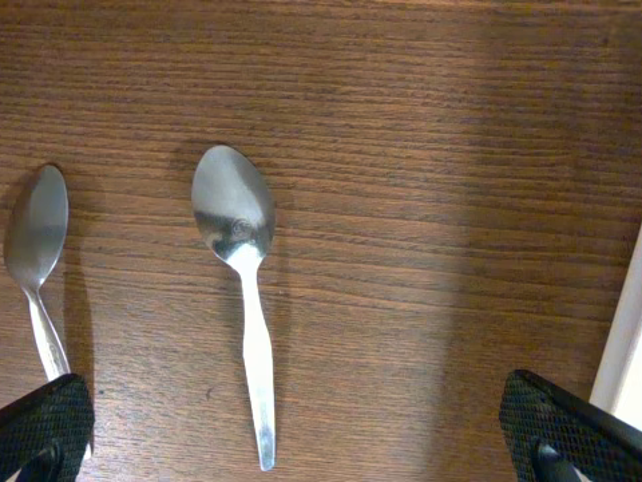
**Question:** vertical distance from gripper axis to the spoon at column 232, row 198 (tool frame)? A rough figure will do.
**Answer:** 2 centimeters up in the tool frame.

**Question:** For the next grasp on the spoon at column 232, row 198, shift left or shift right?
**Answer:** Left, judging by the image.

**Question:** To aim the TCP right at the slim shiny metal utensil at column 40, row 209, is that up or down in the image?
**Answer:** Up.

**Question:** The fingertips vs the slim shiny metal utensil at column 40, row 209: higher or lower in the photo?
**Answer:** In the photo, the fingertips appear lower than the slim shiny metal utensil at column 40, row 209.

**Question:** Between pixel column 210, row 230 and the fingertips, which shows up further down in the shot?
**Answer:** The fingertips are further down in the shot.

